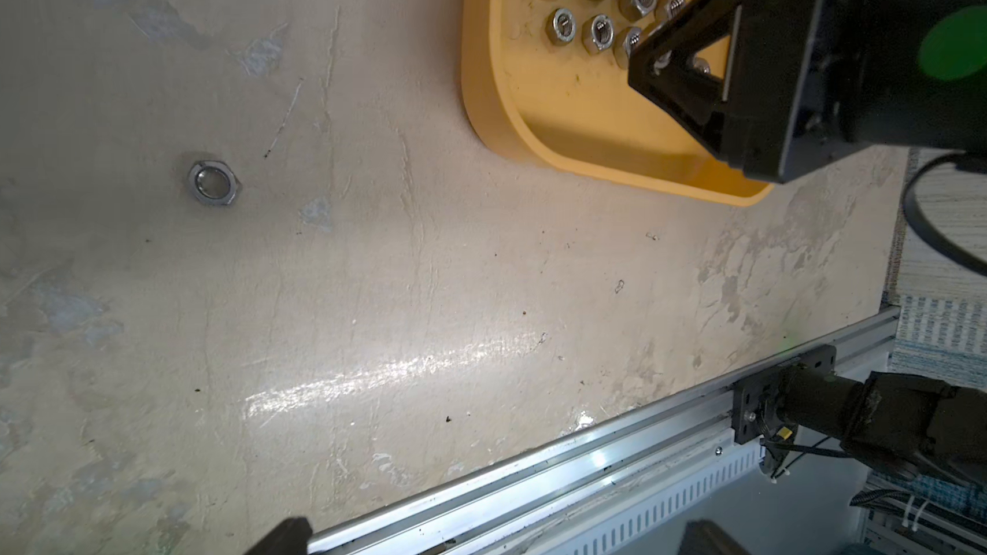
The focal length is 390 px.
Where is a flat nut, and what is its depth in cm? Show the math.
Pixel: (213, 183)
Edge pixels: (211, 204), (216, 161)
Span in pixels = sqrt((216 - 211)^2 + (204 - 161)^2) = 43 px
Real span: about 1.9 cm
Distance from the camera = focal length * real span / span in pixels = 390 * 1.9 / 43 = 17.2 cm
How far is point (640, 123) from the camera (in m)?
0.29
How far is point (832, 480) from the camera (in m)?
0.58
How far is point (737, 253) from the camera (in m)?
0.38
